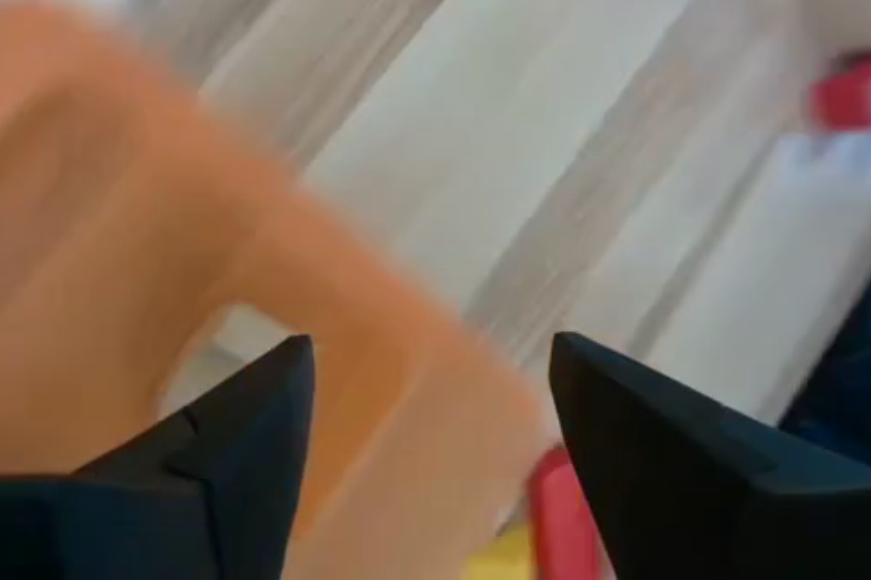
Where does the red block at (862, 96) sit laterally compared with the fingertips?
right: 23.3 cm
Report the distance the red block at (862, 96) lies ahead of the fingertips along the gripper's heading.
~20.7 cm
